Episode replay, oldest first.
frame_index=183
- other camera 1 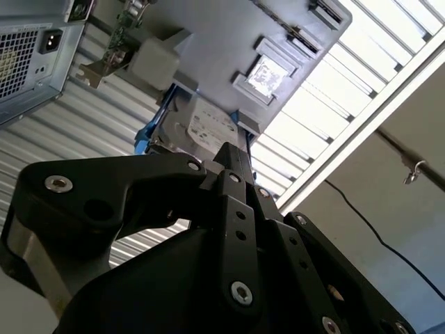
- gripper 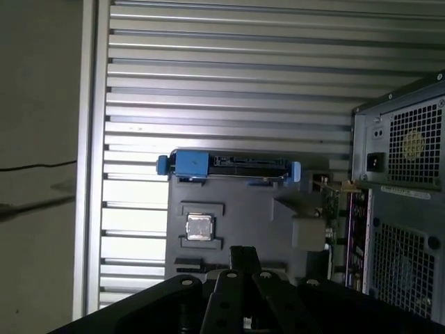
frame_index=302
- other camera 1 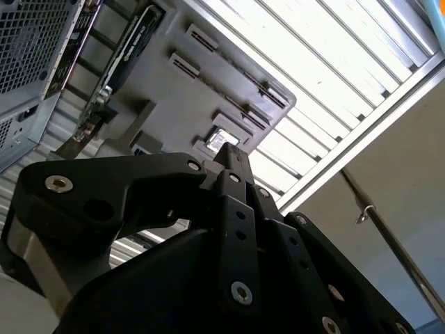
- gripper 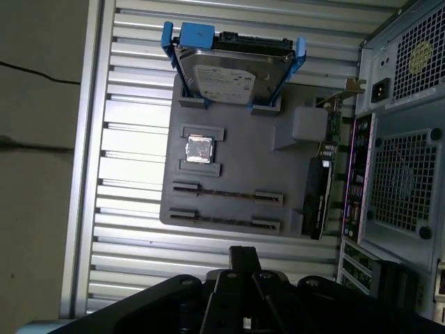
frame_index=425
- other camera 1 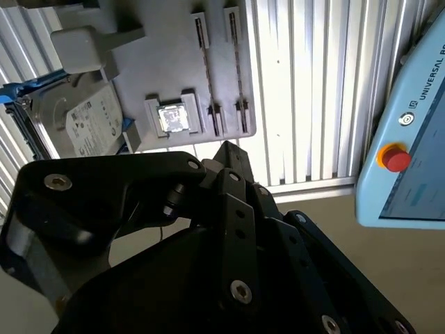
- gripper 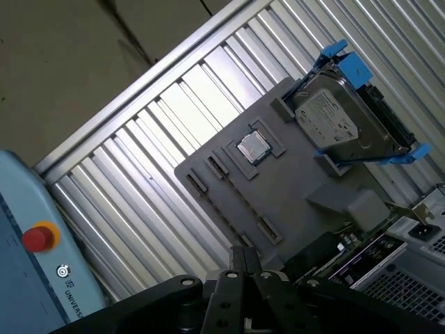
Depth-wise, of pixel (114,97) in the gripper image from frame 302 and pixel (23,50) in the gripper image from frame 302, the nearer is pixel (114,97) in the gripper image from frame 302.
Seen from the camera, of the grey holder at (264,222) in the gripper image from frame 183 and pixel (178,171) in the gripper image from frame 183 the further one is the grey holder at (264,222) in the gripper image from frame 183.
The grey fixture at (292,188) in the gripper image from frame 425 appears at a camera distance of 372 mm.
